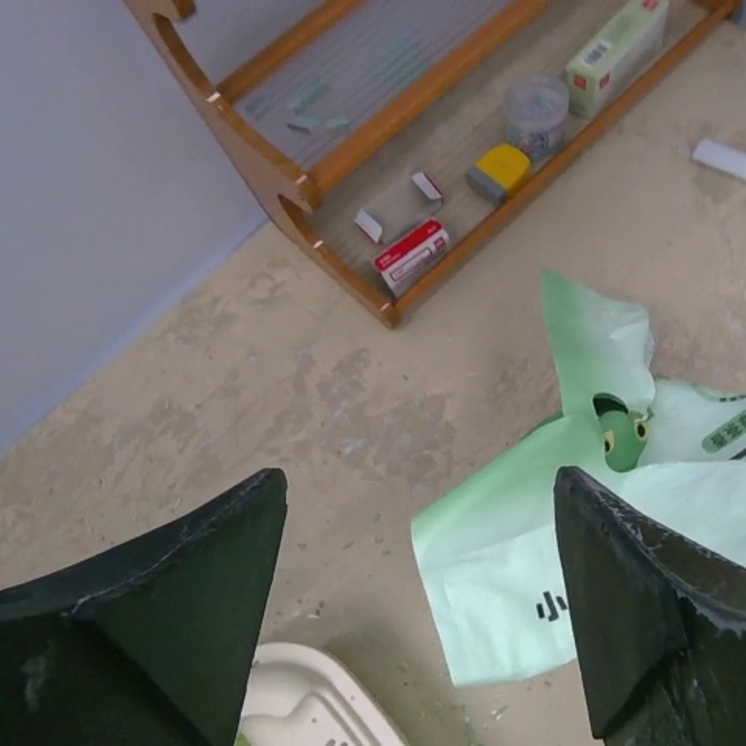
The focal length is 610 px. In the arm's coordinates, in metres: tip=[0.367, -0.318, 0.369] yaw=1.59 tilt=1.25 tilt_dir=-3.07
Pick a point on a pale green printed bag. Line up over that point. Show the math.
Pale green printed bag: at (732, 473)
Spot straight below the gripper: (485, 561)
Offset right in the image ≈ 0.121 m
Offset up in the image ≈ 0.038 m
Image right, in the arm's axes = (cos(yaw), sin(yaw)) = (cos(1.59), sin(1.59)) = (-0.019, 1.000)
Image up, in the arm's axes = (-sin(yaw), cos(yaw)) = (-1.000, -0.019)
Move = offset right · image right + offset up · image up = 0.121 · (-0.019, 1.000) + 0.038 · (-1.000, -0.019) = (-0.040, 0.120) m
Goal = tip + move = (0.367, -0.318) + (-0.040, 0.120) = (0.327, -0.198) m
Distance to move = √((-0.040)² + 0.120²) = 0.126 m
Lined up already (within 0.02 m)? 0.126 ≥ 0.02, so no
